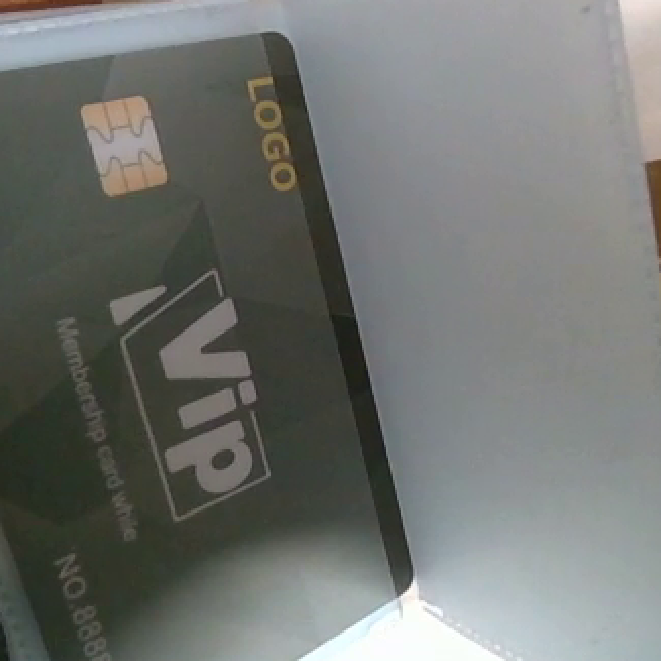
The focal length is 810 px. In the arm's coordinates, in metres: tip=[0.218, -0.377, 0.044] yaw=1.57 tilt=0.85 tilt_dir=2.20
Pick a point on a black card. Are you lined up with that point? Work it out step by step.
Black card: pixel (145, 393)
Spot straight below the gripper: (244, 586)
Error right in the image ≈ -0.015 m
Error up in the image ≈ 0.027 m
Image right, in the arm's axes = (cos(yaw), sin(yaw)) = (cos(1.57), sin(1.57)) = (0.001, 1.000)
Image up, in the arm's axes = (-sin(yaw), cos(yaw)) = (-1.000, 0.001)
Move = error right × image right + error up × image up = -0.015 × (0.001, 1.000) + 0.027 × (-1.000, 0.001) = (-0.027, -0.015) m
Goal = tip + move = (0.218, -0.377) + (-0.027, -0.015) = (0.191, -0.392) m
Distance to move = √((-0.027)² + (-0.015)²) = 0.031 m
Lined up (within 0.02 m)? 0.031 ≥ 0.02, so no
